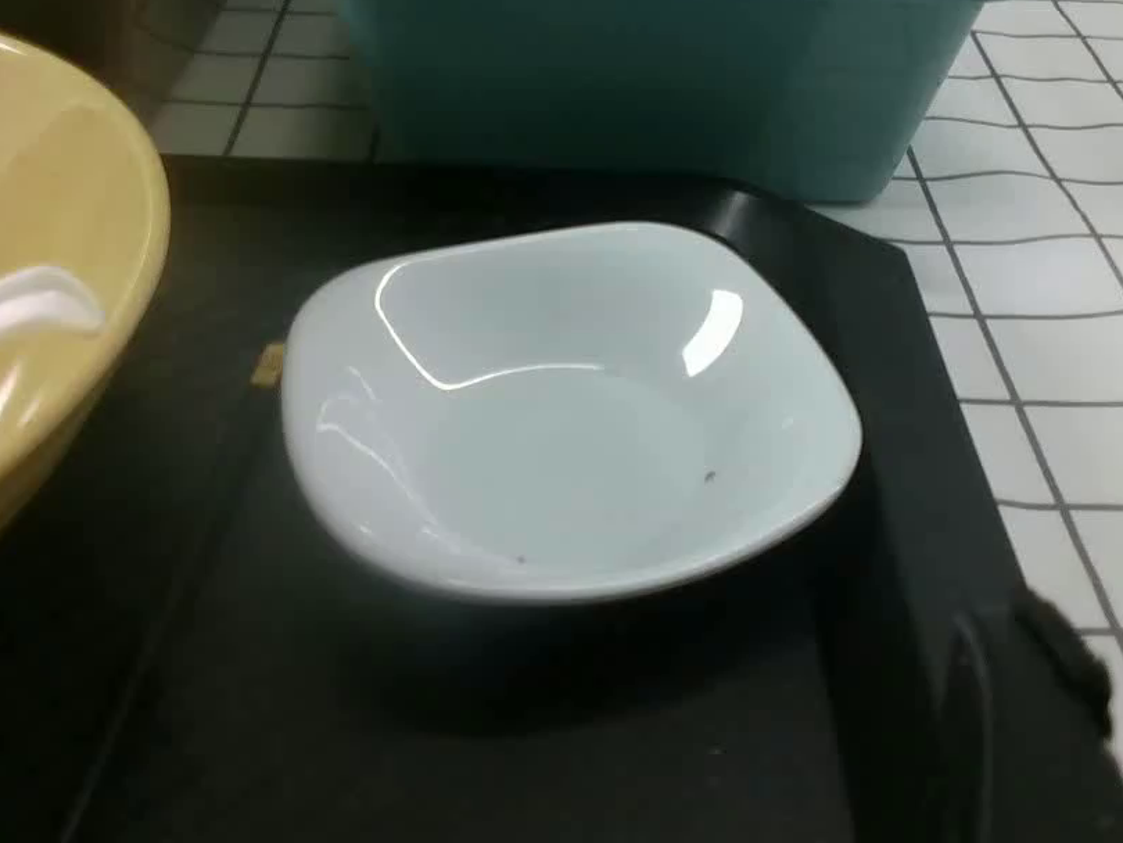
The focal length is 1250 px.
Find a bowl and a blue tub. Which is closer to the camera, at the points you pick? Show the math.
Bowl: at (573, 422), depth ≈ 32.9 cm
Blue tub: at (752, 71), depth ≈ 38.7 cm
Comparison: 32.9 < 38.7
Answer: bowl
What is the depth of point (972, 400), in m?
0.362
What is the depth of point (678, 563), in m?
0.259
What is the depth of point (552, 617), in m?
0.287
